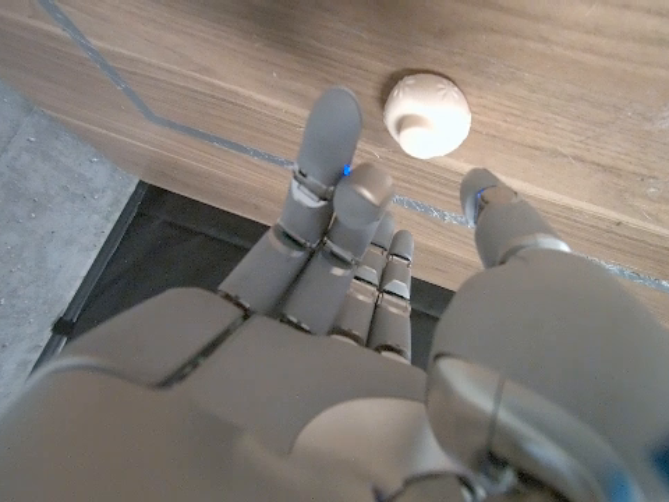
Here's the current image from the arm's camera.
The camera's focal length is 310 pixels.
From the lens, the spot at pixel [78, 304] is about 58.7 centimetres away.
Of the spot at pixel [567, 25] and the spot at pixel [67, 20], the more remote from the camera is the spot at pixel [67, 20].
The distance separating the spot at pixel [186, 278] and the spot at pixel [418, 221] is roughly 42.6 centimetres.
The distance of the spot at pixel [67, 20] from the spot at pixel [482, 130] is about 30.8 centimetres.
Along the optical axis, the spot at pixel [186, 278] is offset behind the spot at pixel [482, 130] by 38.7 centimetres.
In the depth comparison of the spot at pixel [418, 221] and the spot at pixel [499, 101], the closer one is the spot at pixel [499, 101].
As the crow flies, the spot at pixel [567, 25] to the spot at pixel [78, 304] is 72.4 centimetres.
